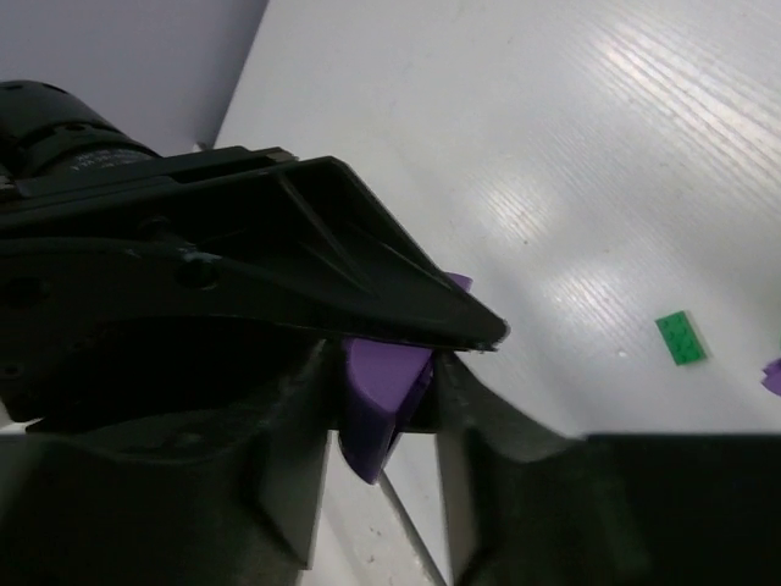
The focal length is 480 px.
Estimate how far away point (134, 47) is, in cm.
62.3
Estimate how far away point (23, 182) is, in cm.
11.3
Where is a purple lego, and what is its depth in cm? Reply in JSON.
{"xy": [388, 375], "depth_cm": 11.9}
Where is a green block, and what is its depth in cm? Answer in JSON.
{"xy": [685, 347], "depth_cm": 29.8}
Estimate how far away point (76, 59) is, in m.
0.601
